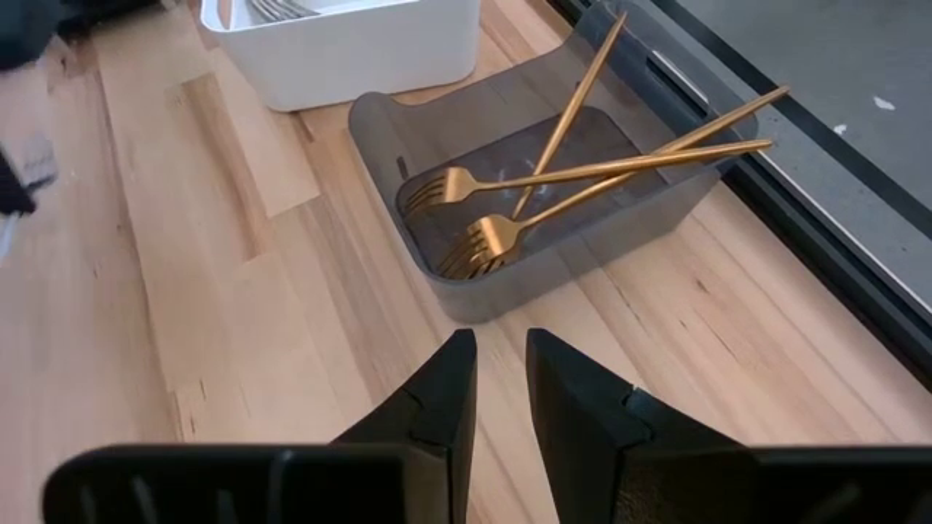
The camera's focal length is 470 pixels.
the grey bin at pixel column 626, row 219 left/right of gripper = Right
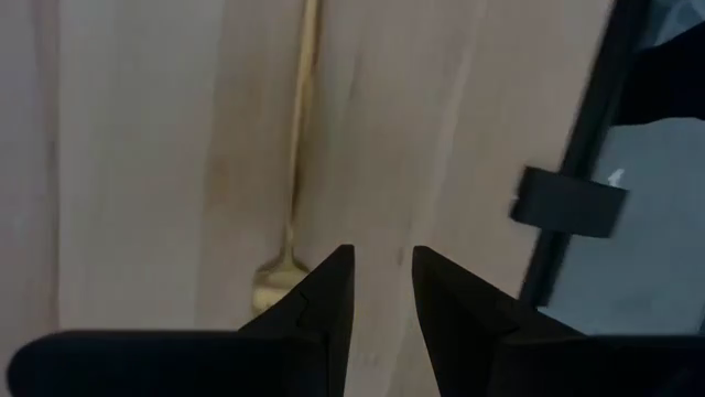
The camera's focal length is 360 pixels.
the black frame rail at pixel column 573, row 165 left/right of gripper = Right
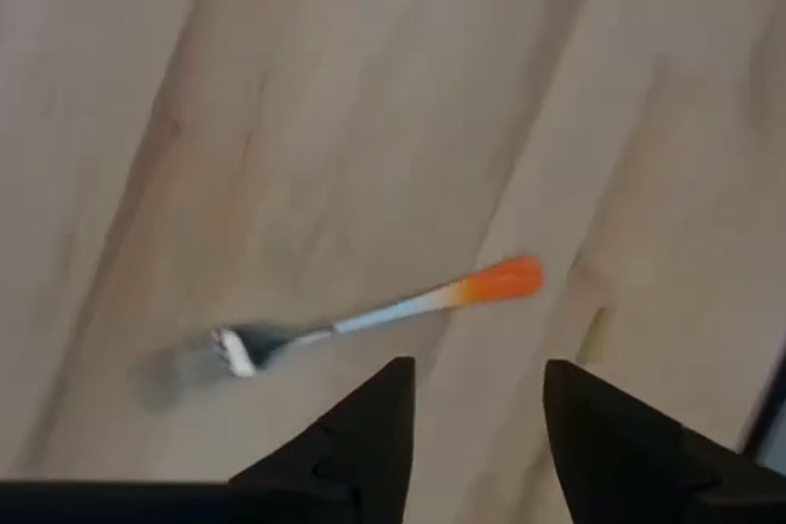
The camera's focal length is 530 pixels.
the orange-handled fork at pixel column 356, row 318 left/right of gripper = Left
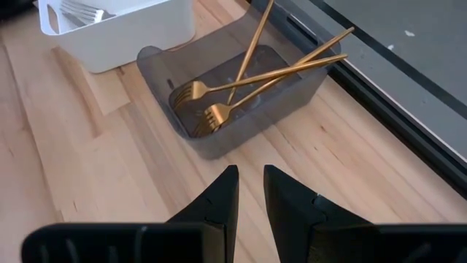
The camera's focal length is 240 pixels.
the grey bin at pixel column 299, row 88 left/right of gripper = Right
